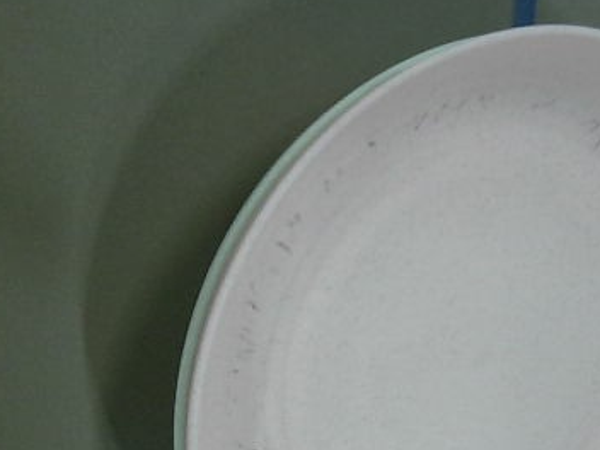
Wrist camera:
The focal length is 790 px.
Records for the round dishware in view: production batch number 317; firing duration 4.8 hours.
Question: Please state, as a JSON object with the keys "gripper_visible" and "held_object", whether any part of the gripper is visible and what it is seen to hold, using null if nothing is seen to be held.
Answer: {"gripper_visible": false, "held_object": null}

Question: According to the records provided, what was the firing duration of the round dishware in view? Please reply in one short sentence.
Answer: The recorded firing duration was 4.8 hours.

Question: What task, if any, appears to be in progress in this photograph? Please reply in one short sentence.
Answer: The task cannot be determined from this view, although it may involve handling dishware.

Question: distance camera the cream plate at pixel [184, 423]
Answer: Depth: 0.215 metres.

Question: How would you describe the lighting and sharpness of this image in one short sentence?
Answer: The image is dimly lit and somewhat soft and grainy.

Question: What is the distance between the spot at [437, 334] and the cream plate at pixel [184, 423], measured point to point?
Answer: About 0.094 metres apart.

Question: how about the spot at [294, 224], is it farther than 0.5 metres from the camera
Answer: No

Question: The spot at [63, 328] or the spot at [588, 237], farther from camera?
Answer: The spot at [588, 237] is more distant.

